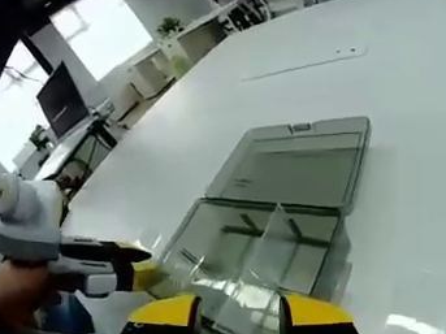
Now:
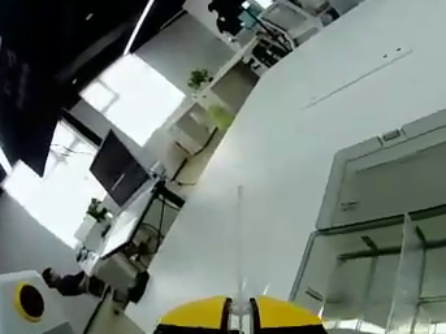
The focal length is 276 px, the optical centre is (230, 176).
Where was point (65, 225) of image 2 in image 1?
[6, 149]
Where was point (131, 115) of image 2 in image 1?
[94, 48]
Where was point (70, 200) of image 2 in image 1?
[15, 124]
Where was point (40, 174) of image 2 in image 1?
out of view
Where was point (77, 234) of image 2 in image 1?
[16, 159]
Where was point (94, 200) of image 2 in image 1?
[38, 127]
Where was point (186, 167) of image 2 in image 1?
[135, 110]
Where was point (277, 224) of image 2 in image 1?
[183, 183]
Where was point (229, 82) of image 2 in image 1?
[197, 36]
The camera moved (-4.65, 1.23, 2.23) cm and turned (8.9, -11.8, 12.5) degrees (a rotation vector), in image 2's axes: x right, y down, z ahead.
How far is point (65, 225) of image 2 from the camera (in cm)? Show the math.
Match in image 1: (6, 149)
Lens distortion: too large to triangulate
Depth by eye ≈ 377.1 cm
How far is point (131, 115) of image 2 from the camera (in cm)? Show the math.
Match in image 1: (94, 48)
Lens distortion: too large to triangulate
Depth by eye ≈ 483.8 cm
